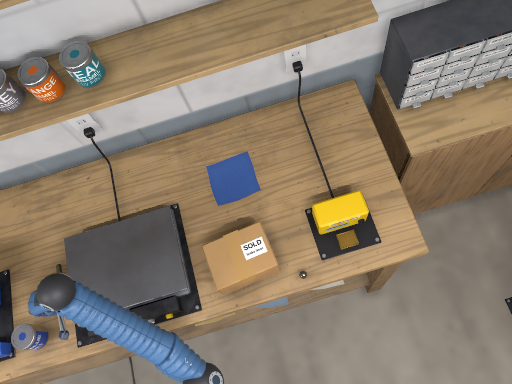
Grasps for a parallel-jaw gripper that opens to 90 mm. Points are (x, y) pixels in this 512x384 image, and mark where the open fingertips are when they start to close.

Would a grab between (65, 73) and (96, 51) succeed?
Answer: Yes

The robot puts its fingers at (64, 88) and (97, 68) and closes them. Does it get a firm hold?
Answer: No

